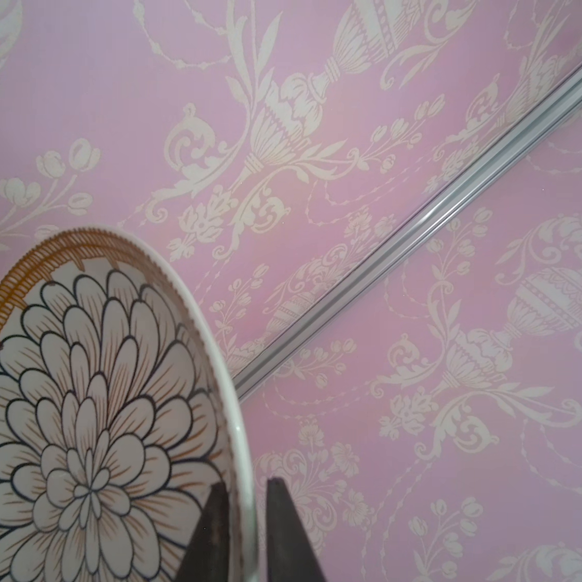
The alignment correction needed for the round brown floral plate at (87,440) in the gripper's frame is 7 cm left and 4 cm down.
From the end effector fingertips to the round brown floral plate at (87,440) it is 10 cm.
